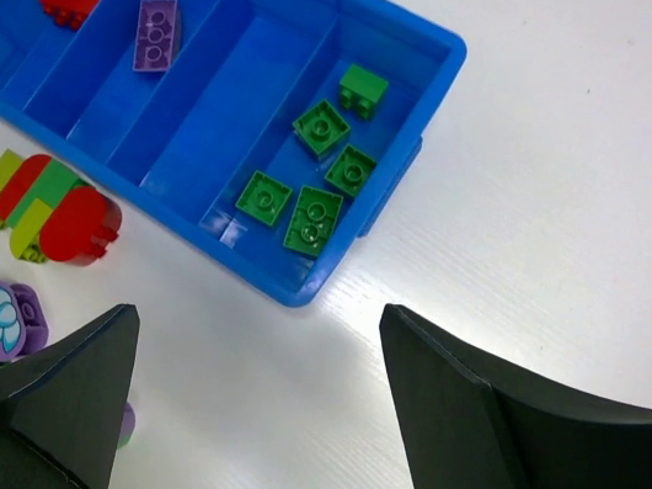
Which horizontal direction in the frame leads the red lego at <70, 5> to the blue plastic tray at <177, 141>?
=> Right
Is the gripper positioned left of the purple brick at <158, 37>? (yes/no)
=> No
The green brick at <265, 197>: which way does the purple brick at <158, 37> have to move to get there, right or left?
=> Right
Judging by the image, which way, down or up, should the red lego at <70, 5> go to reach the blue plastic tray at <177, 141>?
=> Down
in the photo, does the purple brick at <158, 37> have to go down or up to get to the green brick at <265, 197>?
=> Down
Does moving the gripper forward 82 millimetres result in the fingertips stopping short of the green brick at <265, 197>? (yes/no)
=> Yes
